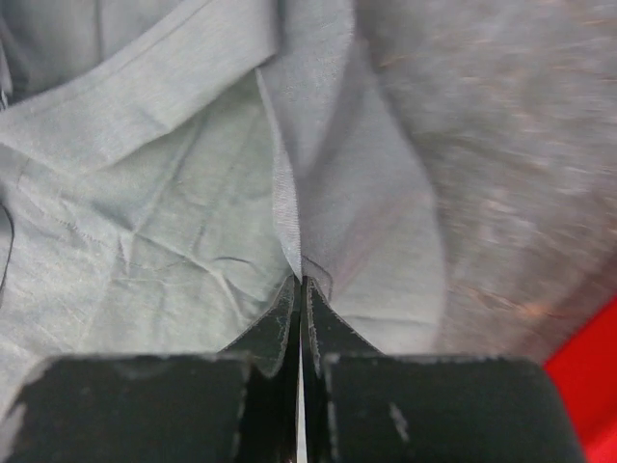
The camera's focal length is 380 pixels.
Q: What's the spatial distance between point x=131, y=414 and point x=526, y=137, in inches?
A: 9.9 inches
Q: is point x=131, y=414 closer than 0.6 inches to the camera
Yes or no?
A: no
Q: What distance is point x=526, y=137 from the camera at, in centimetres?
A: 22.4 centimetres
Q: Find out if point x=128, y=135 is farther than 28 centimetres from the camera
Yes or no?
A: no
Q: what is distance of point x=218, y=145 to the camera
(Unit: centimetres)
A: 22.6 centimetres
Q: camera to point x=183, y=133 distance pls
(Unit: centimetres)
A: 22.4 centimetres
